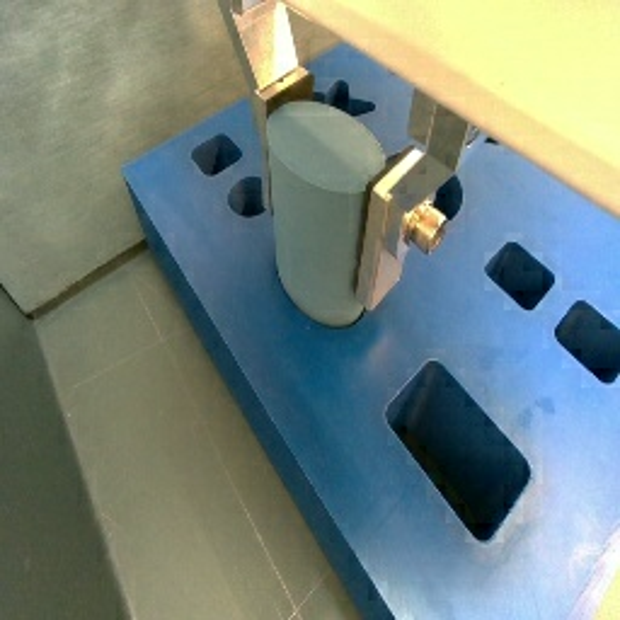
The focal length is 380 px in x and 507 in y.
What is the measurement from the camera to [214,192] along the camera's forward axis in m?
0.18

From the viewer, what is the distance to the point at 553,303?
0.496 ft

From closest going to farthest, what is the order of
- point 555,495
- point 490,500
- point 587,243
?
1. point 555,495
2. point 490,500
3. point 587,243

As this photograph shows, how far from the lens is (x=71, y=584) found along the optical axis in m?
0.13

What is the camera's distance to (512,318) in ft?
0.49

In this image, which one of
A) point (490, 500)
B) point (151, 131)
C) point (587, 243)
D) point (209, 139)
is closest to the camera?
point (490, 500)

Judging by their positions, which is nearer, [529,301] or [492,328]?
[492,328]

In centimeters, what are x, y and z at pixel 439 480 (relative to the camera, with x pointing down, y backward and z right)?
(5.5, -16.4, 5.9)

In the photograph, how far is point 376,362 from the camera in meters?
0.14

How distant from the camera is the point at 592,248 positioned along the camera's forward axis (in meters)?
0.16

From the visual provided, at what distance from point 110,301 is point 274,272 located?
116mm

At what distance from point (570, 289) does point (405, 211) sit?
0.10 m

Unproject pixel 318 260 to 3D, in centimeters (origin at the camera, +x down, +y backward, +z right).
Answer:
(-1.3, -12.6, 0.5)

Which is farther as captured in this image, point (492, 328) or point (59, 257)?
point (59, 257)

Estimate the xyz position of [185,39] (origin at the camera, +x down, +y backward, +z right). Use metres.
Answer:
(-0.130, -0.238, -0.074)

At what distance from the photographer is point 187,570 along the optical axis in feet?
0.51

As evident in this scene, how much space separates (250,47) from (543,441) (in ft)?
0.44

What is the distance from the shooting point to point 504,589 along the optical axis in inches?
4.24

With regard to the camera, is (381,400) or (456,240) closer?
(381,400)

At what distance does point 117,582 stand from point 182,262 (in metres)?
0.10

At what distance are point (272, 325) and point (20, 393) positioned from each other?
0.12 metres

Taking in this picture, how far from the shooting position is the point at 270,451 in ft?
0.53

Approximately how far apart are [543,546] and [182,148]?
19.9cm
